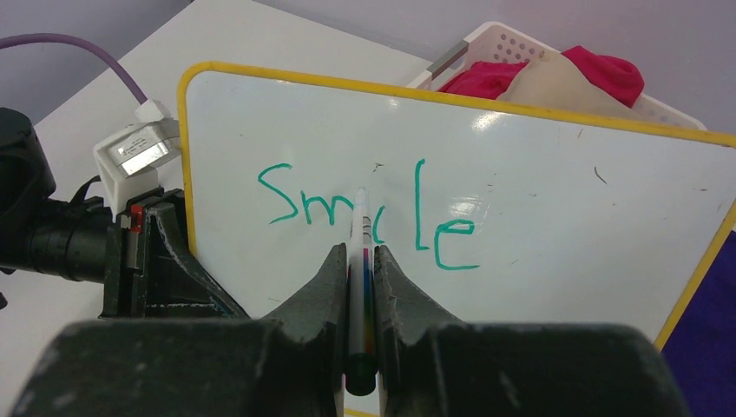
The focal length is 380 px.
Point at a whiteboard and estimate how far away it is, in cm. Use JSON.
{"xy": [555, 221], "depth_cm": 23.0}
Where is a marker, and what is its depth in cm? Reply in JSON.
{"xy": [361, 365], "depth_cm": 9.3}
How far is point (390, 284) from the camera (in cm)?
10.1
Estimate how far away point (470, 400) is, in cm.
3.1
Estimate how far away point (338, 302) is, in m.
0.09
